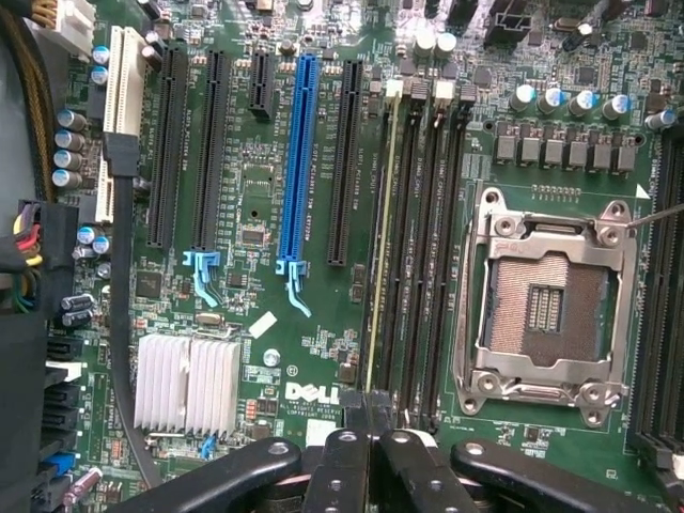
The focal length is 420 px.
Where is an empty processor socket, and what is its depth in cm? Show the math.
Pixel: (545, 304)
Endpoints: (537, 403), (554, 217)
Apparent span = sqrt((554 - 537)^2 + (403 - 217)^2) = 187 px
True span: about 8.3 cm
Depth = focal length * true span / apparent span = 420 * 8.3 / 187 = 18.6 cm
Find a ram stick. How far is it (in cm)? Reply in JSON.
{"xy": [377, 247], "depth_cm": 19.1}
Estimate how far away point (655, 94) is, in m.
0.18
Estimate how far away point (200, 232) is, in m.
0.19
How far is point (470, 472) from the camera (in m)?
0.10
